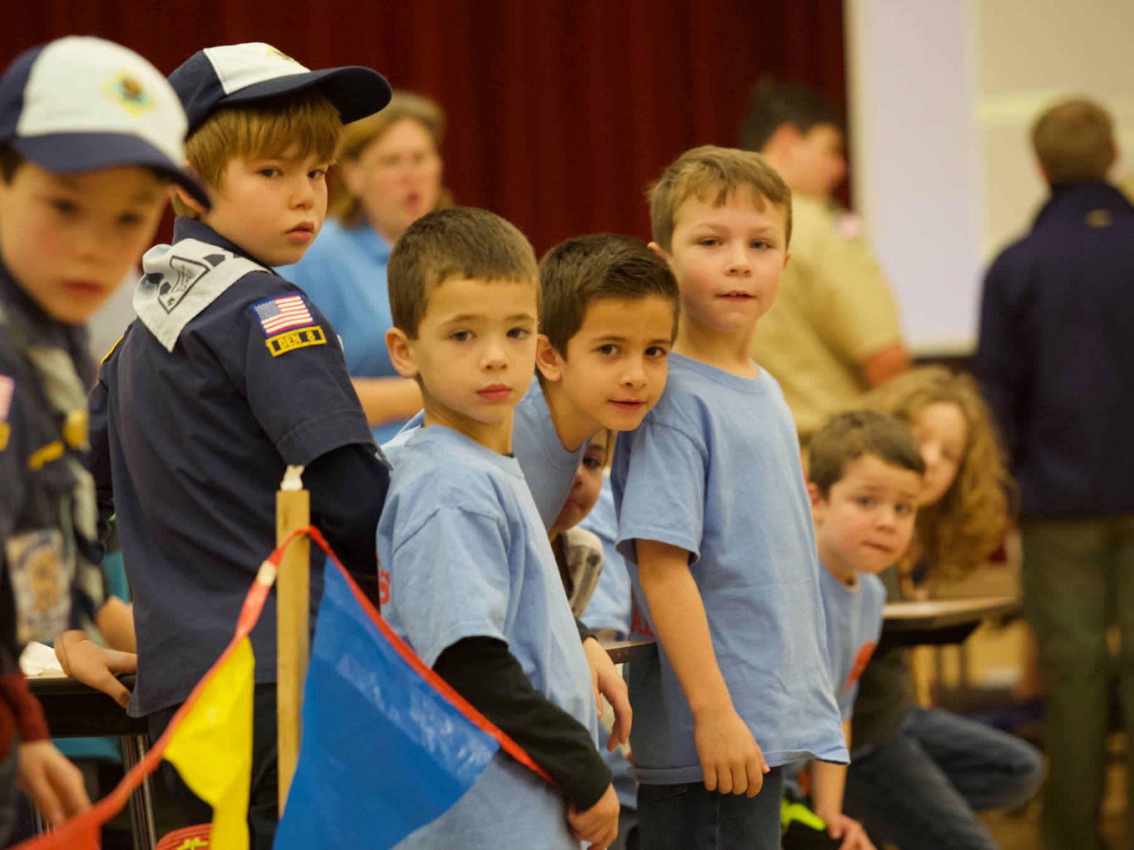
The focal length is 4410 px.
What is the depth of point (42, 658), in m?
4.169
